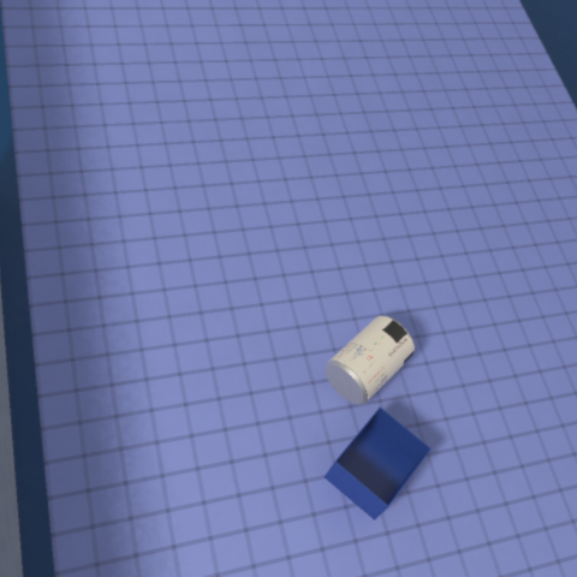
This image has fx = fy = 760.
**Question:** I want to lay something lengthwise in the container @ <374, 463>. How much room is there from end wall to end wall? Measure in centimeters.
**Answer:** 9.4

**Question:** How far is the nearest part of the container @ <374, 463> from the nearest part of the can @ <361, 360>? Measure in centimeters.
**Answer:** 2.0

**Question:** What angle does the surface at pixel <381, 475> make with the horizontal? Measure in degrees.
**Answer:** 0

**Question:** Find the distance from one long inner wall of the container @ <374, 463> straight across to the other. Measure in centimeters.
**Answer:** 8.1

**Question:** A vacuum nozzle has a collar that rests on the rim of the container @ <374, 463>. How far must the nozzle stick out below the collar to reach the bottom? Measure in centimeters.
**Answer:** 6.4

